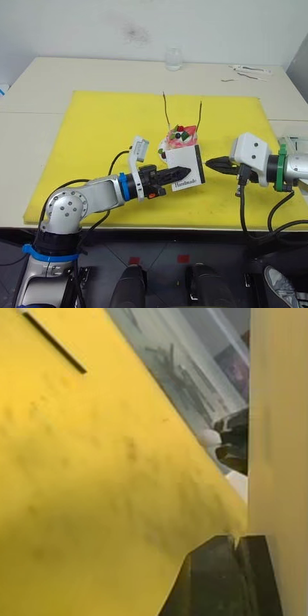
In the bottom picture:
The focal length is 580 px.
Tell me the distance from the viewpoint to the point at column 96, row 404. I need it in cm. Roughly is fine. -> Around 32 centimetres.
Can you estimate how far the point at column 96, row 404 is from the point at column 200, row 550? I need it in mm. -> Around 239 millimetres.
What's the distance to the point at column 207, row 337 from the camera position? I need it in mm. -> Around 544 millimetres.
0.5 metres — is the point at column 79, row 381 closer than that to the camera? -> Yes.
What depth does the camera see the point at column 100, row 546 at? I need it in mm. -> Around 239 millimetres.
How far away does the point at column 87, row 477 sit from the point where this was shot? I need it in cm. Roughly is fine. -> Around 26 centimetres.
